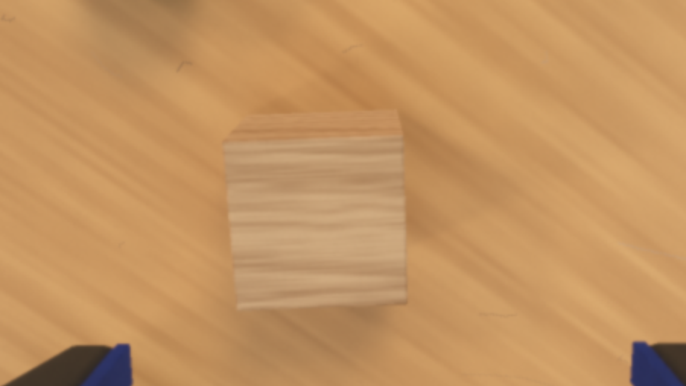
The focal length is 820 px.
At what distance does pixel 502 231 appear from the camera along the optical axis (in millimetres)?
190

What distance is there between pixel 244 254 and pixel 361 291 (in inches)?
0.93

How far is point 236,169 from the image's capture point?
0.505 feet

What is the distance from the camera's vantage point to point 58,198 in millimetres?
191

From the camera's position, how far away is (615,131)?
184 mm

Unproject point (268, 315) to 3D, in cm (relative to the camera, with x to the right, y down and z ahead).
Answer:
(-1.8, 2.9, 19.7)

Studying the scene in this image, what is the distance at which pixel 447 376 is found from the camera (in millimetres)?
200

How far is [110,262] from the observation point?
0.639ft

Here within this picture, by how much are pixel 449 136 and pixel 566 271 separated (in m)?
0.044

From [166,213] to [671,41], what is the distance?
0.397 feet

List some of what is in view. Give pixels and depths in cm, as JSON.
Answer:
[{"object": "block", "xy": [317, 210], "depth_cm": 15.5}]

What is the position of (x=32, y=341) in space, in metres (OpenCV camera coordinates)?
(-0.075, 0.036, 0.200)

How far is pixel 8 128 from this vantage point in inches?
7.39

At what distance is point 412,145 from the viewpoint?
0.610 feet
